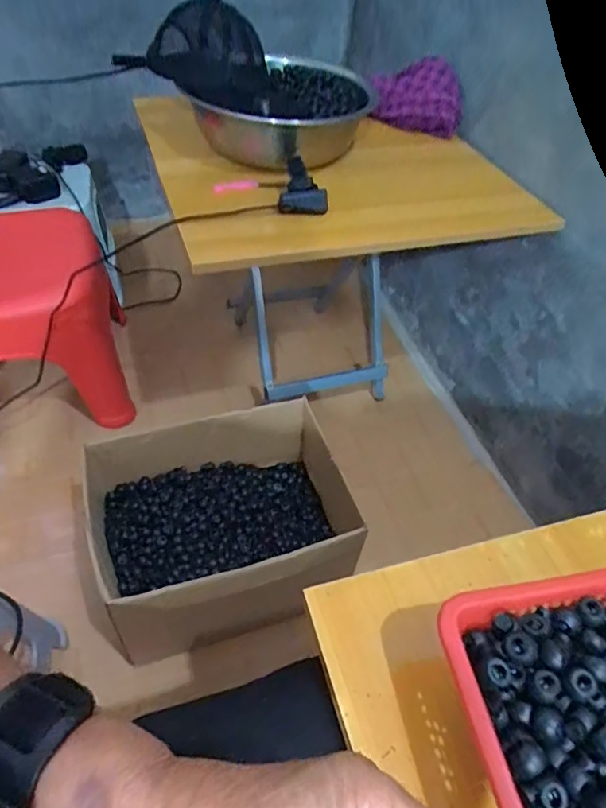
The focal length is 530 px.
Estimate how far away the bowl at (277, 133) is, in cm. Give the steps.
Opposite edges: (187, 95), (368, 113)
Physical span ≈ 32.9 cm
Span in pixels = sqrt((368 - 187)^2 + (113 - 95)^2) = 182 px
Distance from the camera = focal length * physical span / span in pixels = 530 * 32.9 / 182 = 95.8 cm
